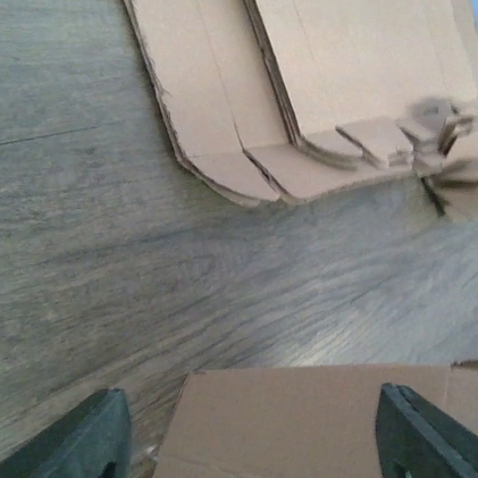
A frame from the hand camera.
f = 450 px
The side offset from the fingertips to the box at (265, 443) works out to 6 mm right.
On the wrist cam picture, the box at (265, 443) is away from where the fingers aim, vertically, by 89 mm down.
In the gripper's forward direction, the gap from the tips to the box at (265, 443) measures 71 mm.
